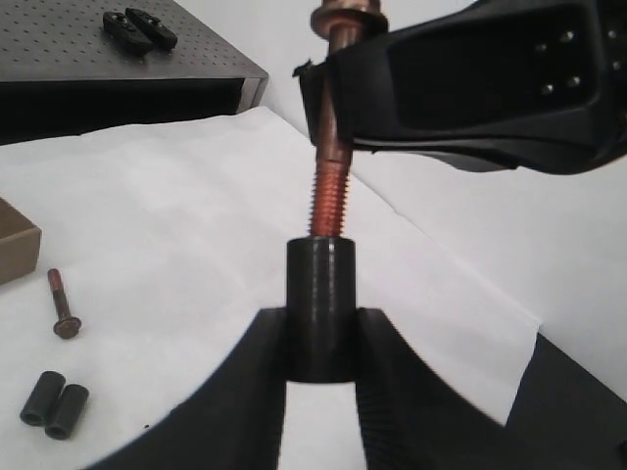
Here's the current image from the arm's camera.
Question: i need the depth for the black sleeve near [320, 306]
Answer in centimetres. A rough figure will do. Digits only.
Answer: 11

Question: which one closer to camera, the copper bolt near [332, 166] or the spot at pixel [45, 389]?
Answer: copper bolt near [332, 166]

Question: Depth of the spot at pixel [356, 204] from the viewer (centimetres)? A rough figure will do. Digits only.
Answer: 79

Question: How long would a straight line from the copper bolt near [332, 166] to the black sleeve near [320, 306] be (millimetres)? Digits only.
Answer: 35

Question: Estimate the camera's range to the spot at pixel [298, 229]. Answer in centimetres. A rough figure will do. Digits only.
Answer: 66

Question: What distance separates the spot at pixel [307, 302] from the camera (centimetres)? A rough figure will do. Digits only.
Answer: 11

